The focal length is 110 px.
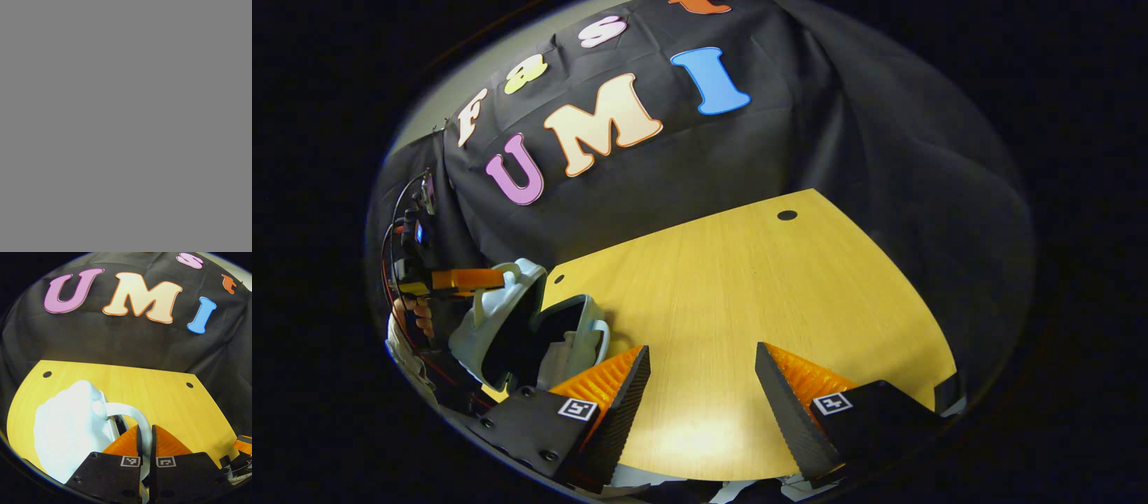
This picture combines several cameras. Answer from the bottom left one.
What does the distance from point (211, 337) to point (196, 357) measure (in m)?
0.196

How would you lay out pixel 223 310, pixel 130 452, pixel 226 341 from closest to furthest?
pixel 130 452
pixel 223 310
pixel 226 341

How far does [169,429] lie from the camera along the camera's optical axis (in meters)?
0.359

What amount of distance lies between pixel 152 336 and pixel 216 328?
0.448m

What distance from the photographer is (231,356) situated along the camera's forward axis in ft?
2.021

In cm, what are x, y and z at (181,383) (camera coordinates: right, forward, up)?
(33.3, 62.1, -4.0)

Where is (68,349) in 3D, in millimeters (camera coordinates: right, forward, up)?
(-344, 579, 187)

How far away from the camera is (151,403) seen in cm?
46.3

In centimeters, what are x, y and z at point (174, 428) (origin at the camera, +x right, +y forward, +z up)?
(17.8, 36.6, -22.5)

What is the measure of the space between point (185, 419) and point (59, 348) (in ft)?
2.571

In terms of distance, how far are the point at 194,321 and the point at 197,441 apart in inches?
26.49

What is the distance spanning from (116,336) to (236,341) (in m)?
0.926

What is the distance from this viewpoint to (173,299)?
1.225 feet

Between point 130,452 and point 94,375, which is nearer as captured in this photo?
point 130,452

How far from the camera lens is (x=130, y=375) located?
612 millimetres

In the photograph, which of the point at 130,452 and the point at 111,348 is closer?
the point at 130,452

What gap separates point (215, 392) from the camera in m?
0.807

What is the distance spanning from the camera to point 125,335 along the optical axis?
546 mm

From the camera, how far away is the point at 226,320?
415 mm

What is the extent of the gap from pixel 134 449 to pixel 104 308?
57.1 centimetres

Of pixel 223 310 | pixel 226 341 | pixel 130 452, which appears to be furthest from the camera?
pixel 226 341

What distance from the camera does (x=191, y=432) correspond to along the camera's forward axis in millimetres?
348

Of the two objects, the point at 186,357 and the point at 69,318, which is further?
the point at 186,357
